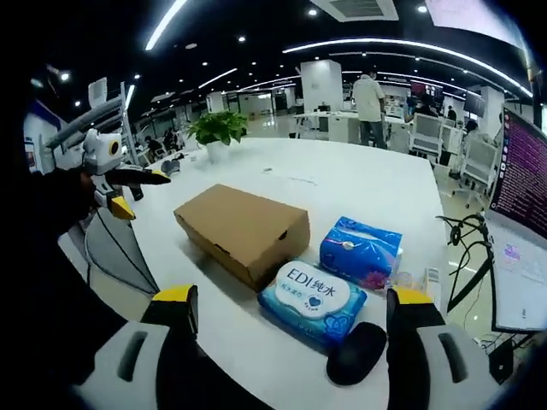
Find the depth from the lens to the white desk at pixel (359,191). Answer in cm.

It's roughly 54.7cm from the lens.

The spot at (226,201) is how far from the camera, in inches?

Estimated at 15.4in.

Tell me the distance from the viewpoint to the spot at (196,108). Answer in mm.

The camera is 5444mm from the spot at (196,108).

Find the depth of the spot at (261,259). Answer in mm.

Roughly 255mm from the viewpoint.

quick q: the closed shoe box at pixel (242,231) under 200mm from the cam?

No.

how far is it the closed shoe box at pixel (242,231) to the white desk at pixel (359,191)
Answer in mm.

I get 407mm.

